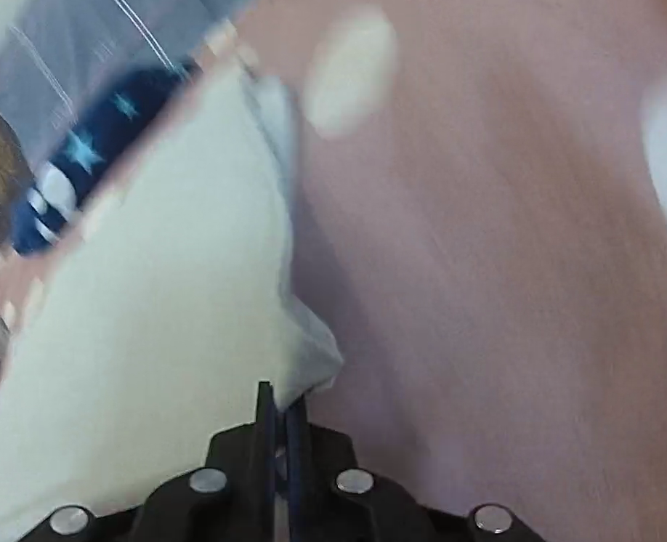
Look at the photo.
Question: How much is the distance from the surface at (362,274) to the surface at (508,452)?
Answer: Around 8 centimeters, point to point.

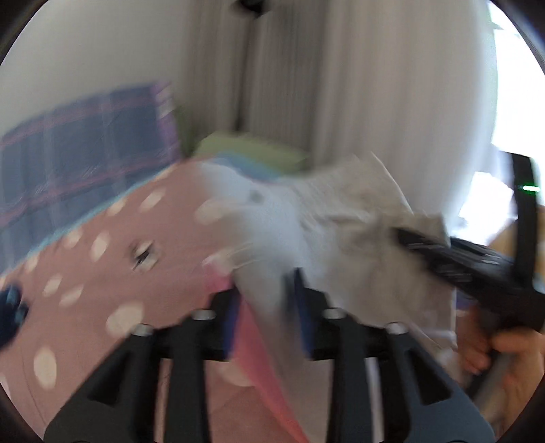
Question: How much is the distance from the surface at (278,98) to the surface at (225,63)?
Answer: Around 41 centimeters, point to point.

